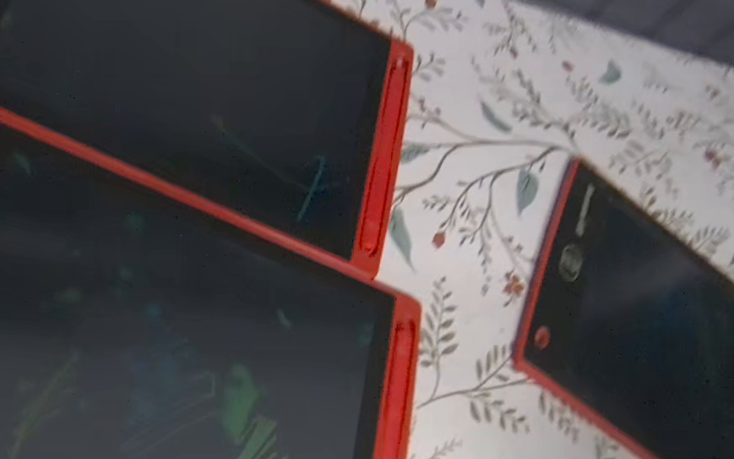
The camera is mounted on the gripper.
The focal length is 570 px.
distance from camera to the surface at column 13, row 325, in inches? 7.2 inches
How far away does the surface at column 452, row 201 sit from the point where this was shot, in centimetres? 32.9 centimetres
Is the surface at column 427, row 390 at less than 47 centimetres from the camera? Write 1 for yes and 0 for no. 1
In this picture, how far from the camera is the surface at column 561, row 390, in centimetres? 30.7 centimetres
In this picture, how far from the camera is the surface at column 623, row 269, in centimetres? 36.9 centimetres
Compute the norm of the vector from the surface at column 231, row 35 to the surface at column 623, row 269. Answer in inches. 9.8 inches
